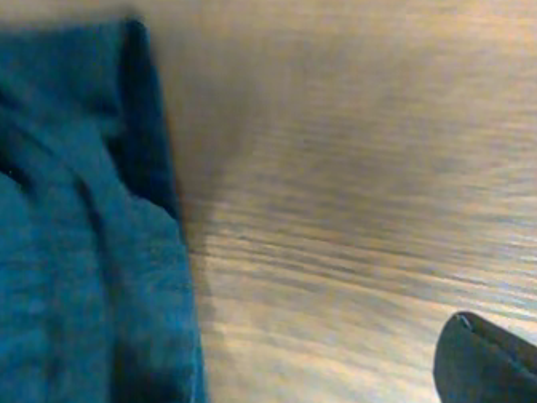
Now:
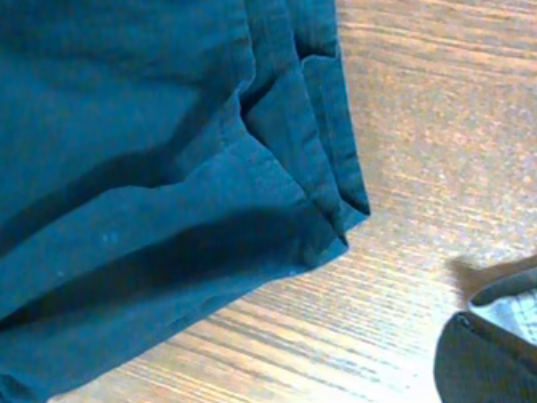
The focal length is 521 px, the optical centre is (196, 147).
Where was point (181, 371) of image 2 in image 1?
out of view
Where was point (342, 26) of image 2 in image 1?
[209, 320]
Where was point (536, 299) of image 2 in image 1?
out of view
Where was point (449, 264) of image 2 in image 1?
out of view
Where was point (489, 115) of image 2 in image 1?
out of view
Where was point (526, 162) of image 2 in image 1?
out of view
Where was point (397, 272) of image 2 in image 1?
out of view
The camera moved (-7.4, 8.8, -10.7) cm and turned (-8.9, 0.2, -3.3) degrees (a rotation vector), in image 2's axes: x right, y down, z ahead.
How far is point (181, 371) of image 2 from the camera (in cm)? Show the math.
Match in image 1: out of view, so can't triangulate
Depth by eye ≈ 28.1 cm
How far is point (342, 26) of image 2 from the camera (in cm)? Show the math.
Match in image 1: (209, 320)
Lens distortion: small
Corrected for the turn = (209, 320) rotated by (8.9, -0.2, 3.3) degrees = (199, 234)
Disparity in y = 234 - 26 = 208 px
Pixels from centre = 234 - 147 = 87 px
Depth = (focal length * move down - pixels from centre * move ahead) / disparity = (521 * 8.8 - 87 * (-10.7)) / 208 = (4584.8 - (-930.9)) / 208 = 5515.7 / 208 = 26.5 cm
